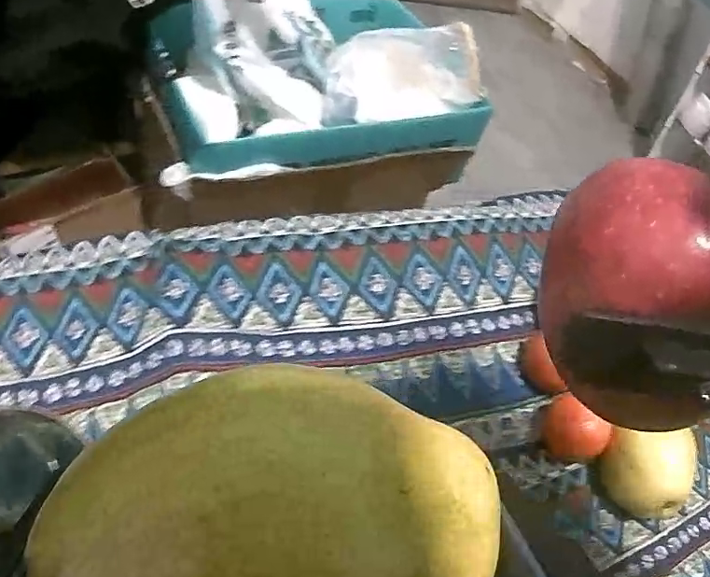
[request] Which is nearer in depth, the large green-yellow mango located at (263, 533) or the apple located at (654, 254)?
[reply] large green-yellow mango
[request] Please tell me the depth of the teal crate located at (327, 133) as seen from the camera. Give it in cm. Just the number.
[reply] 53.7
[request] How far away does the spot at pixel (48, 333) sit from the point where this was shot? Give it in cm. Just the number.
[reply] 32.4
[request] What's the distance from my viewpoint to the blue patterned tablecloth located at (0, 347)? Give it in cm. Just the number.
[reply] 30.8
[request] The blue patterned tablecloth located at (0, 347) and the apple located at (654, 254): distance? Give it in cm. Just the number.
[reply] 34.9
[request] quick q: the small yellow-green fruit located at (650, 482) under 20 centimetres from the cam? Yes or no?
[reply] No.
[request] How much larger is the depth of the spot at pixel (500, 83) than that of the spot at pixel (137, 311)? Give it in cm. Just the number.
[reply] 111.0
